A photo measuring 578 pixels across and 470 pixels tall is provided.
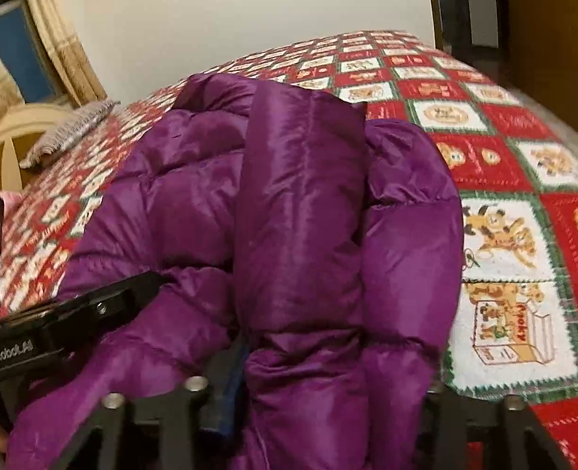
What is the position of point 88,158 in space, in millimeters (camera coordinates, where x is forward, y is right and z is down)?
(662, -574, -227)

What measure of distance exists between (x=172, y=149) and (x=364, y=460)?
0.18 m

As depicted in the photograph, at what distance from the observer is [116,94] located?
1.83m

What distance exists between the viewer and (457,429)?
50mm

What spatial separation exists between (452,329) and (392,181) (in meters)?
0.08

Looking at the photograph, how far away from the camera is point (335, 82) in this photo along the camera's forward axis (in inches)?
16.59

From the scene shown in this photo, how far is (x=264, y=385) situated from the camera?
88 mm

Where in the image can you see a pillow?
(70, 128)

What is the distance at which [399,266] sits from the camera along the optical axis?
0.11 m

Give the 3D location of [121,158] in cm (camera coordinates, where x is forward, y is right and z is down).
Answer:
(48.1, -32.5, -15.2)

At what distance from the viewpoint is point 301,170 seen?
0.11 metres

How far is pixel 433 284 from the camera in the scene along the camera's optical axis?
102 millimetres

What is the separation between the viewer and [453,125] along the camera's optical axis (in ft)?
0.82

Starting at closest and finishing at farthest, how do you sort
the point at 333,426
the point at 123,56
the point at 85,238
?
the point at 333,426
the point at 85,238
the point at 123,56

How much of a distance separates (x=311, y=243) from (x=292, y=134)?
0.151ft

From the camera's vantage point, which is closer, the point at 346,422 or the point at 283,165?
the point at 346,422

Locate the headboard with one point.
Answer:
[13, 137]

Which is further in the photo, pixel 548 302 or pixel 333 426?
pixel 548 302

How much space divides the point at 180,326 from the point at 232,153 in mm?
85
